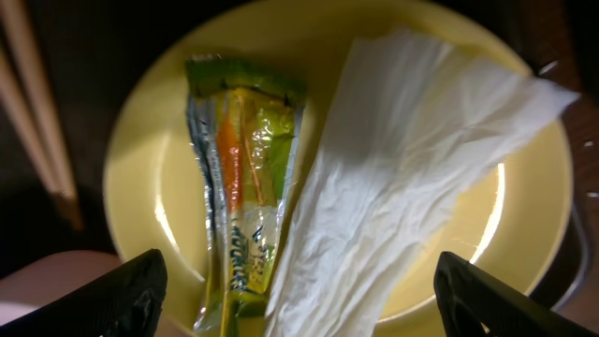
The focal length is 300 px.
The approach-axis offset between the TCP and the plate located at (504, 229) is forty-five millimetres.
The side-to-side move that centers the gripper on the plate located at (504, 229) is ninety-seven millimetres right.
